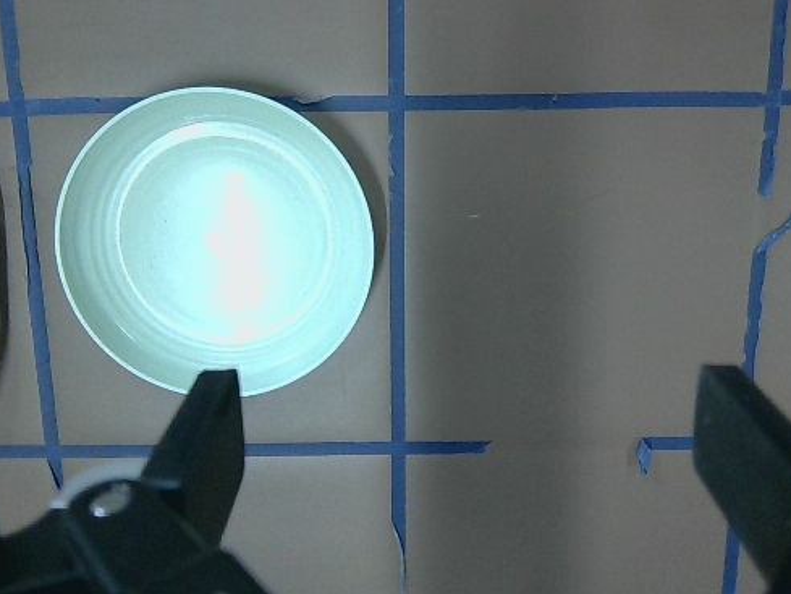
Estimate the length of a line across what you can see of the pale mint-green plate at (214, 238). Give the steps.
Physical size: about 19.4 cm
Edges: (55, 232), (372, 247)
Size in the image = sqrt((372 - 55)^2 + (247 - 232)^2) = 317 px
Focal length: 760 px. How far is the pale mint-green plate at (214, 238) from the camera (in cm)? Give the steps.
Depth = focal length * physical size / size in the image = 760 * 19.4 / 317 = 46.5 cm
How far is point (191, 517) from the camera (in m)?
0.112
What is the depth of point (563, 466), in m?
0.522
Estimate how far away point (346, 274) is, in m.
0.477
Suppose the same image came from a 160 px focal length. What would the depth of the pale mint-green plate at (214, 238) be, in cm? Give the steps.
Depth = focal length * physical size / size in the image = 160 * 19.4 / 317 = 9.8 cm
